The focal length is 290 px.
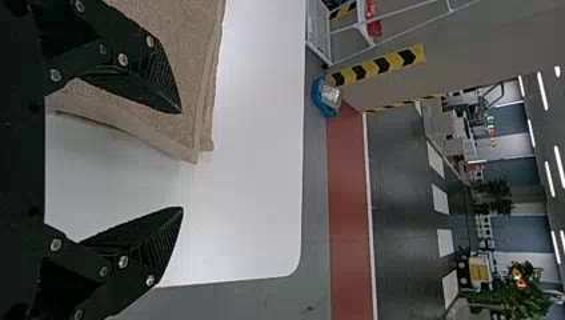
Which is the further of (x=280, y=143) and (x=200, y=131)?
(x=280, y=143)

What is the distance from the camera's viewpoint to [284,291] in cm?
170.8

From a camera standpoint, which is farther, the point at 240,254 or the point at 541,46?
the point at 541,46

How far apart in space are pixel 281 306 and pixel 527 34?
2.302m

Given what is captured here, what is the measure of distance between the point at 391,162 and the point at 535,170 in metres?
10.815

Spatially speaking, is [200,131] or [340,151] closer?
[200,131]

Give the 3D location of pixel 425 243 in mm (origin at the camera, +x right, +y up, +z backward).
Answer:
(2409, -1467, -4989)

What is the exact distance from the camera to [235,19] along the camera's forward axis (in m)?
0.441

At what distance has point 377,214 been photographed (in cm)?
321.6

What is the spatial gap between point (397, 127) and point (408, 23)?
8.417 ft

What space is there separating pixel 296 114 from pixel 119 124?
0.329 meters

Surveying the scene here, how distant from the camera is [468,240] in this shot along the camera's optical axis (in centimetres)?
1026.9

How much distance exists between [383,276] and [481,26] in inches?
97.60

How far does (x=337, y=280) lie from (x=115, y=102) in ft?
7.552

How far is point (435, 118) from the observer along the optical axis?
636.0 centimetres

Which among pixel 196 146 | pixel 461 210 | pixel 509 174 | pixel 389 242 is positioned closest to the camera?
pixel 196 146

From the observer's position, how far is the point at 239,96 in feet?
1.387

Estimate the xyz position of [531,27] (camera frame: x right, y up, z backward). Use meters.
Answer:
(1.531, 0.824, -1.801)

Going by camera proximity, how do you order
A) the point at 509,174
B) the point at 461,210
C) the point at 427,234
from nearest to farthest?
1. the point at 427,234
2. the point at 461,210
3. the point at 509,174

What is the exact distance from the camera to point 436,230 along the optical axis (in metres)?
6.010

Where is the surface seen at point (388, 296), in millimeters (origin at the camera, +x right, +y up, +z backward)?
(1111, -1509, -3145)

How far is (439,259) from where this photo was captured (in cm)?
584.1

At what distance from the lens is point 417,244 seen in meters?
4.500
